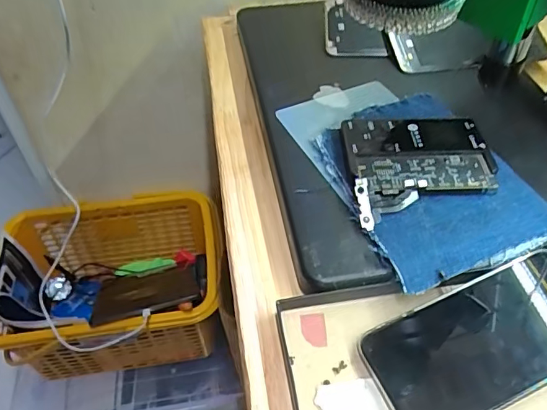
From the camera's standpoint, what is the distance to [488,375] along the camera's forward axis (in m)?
0.26

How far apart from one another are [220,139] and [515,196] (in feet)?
0.75

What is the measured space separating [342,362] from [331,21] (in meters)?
0.33

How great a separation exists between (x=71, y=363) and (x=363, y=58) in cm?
63.9

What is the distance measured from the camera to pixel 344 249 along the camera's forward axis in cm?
31.5

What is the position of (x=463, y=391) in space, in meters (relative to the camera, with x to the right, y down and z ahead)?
(0.101, 0.100, 0.258)

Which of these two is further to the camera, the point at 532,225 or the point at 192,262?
the point at 192,262

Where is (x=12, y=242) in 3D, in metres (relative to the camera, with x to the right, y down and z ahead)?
(-0.419, 0.060, 0.796)

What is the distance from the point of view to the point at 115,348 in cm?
76.5

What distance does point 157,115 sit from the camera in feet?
2.43

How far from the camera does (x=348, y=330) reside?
29.7cm

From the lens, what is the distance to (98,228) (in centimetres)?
87.3

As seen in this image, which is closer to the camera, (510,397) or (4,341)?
(510,397)

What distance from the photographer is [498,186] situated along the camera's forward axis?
13.32 inches

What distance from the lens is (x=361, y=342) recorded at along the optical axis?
0.951 feet

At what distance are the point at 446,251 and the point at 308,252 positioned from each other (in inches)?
3.50

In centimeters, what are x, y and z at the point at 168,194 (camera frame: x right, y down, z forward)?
(-18.0, -1.9, 84.1)

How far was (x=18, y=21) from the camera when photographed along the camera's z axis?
0.57 meters

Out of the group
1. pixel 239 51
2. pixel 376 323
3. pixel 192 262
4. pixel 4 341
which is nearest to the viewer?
pixel 376 323

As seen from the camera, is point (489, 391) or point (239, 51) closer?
point (489, 391)

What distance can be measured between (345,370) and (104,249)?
72.2 cm

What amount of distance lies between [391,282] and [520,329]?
7.6cm

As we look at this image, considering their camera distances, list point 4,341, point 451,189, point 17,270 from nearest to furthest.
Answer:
point 451,189 < point 4,341 < point 17,270
